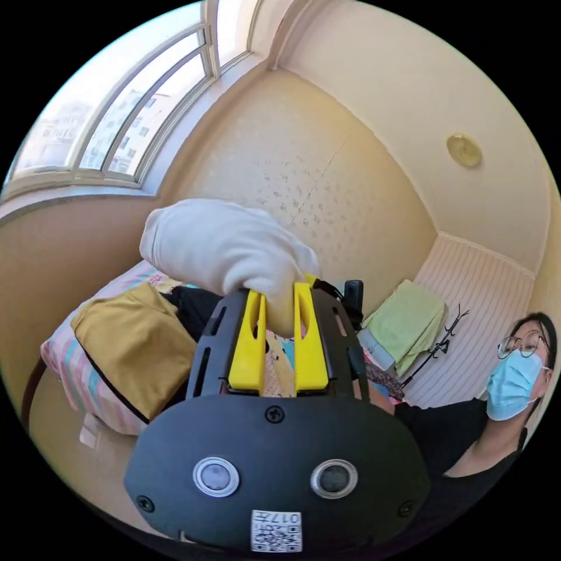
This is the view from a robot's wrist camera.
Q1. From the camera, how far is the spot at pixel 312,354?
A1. 0.07 meters

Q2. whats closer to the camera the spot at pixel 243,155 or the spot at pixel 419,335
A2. the spot at pixel 243,155

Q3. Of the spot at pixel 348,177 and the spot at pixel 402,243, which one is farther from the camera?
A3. the spot at pixel 402,243

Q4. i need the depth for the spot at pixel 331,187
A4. 1.67 meters

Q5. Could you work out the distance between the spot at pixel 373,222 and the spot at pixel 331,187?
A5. 0.77 meters

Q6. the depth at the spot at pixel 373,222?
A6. 1.94 meters

